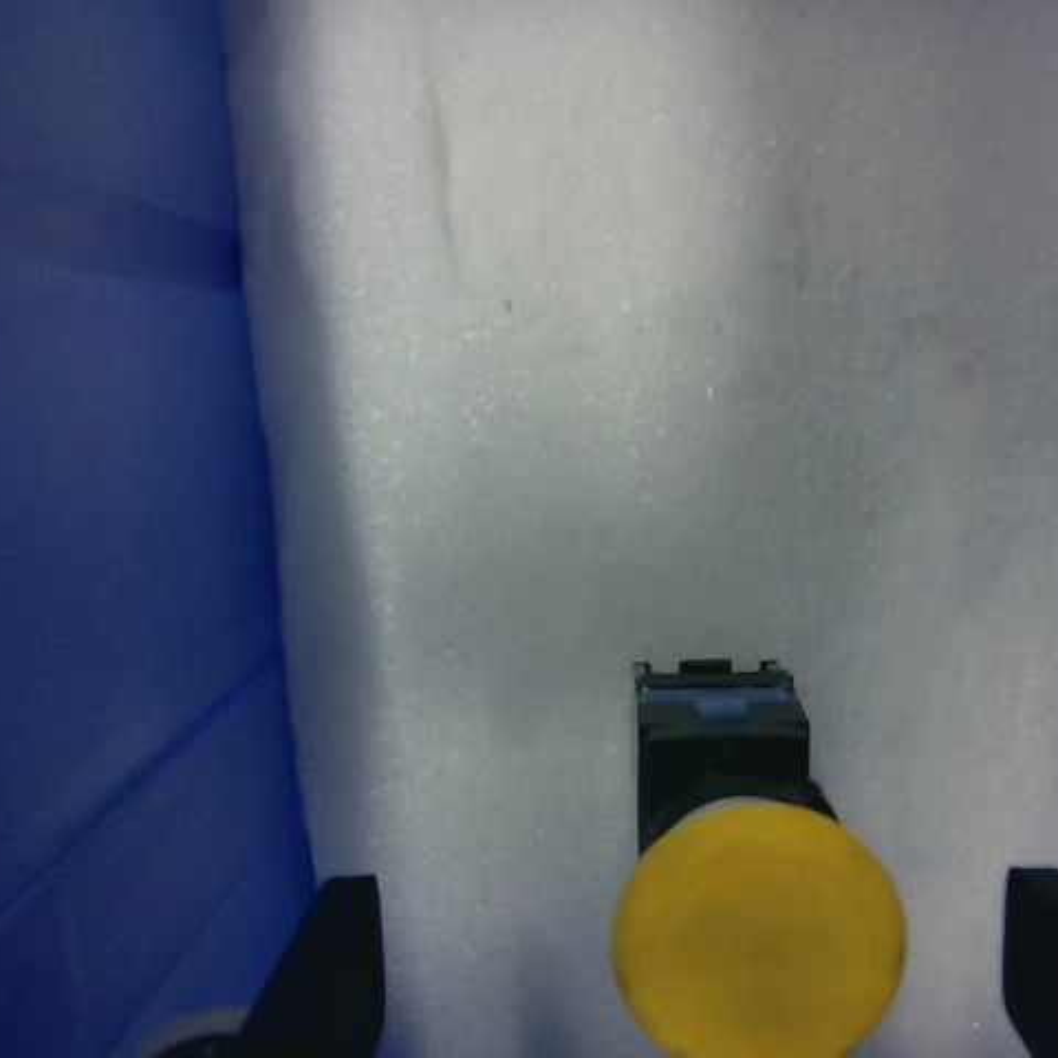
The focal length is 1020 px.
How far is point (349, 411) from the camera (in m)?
0.195
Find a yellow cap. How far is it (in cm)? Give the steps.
Pixel: (759, 924)
Endpoints: (613, 930), (904, 930)
Apparent size = 904 − 613 = 291 px
Real size ≈ 3.8 cm
Depth = focal length × real size ÷ apparent size = 1020 × 3.8 ÷ 291 = 13.3 cm
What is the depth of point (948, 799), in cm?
20.8
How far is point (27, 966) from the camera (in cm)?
12.0
